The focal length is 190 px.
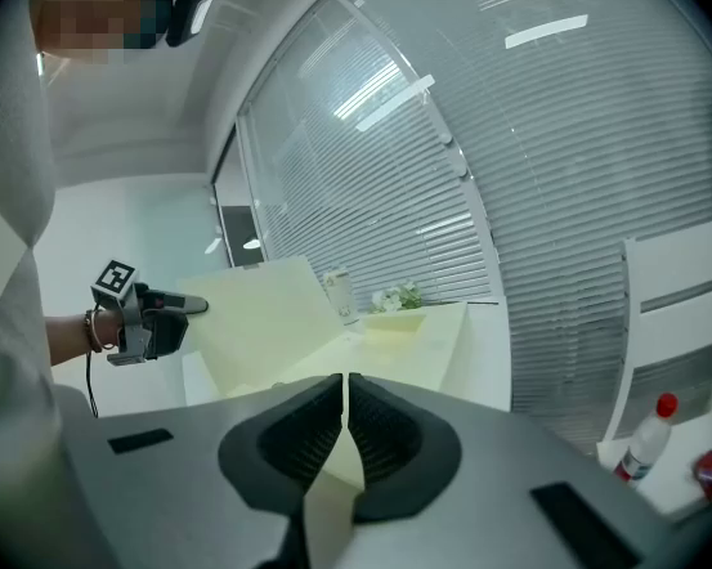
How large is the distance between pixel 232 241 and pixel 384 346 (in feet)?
6.427

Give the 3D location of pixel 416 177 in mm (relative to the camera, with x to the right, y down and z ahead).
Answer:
(179, -313, 510)

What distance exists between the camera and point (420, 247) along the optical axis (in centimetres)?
56.3

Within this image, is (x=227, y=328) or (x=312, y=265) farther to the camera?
(x=312, y=265)

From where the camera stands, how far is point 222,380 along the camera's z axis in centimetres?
27.4

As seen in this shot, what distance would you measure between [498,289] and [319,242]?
2.238 ft

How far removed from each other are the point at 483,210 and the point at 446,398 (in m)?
0.498

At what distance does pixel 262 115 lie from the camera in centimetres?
89.3

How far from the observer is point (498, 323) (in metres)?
0.311

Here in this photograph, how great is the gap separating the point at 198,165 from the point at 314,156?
1899 mm

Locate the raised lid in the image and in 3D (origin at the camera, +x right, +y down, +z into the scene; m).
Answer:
[260, 321], at (-0.189, 0.074, 0.360)

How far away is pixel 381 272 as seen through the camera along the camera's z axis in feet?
2.195

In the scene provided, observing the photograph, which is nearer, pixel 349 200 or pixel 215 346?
pixel 215 346

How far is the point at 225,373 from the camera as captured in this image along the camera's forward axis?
0.925 feet

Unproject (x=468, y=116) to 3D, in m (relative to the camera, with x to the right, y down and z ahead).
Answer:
(0.300, -0.437, 0.370)

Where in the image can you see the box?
(413, 334)

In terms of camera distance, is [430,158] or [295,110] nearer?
[430,158]

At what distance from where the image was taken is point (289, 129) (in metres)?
0.781

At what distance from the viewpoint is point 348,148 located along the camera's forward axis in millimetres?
620
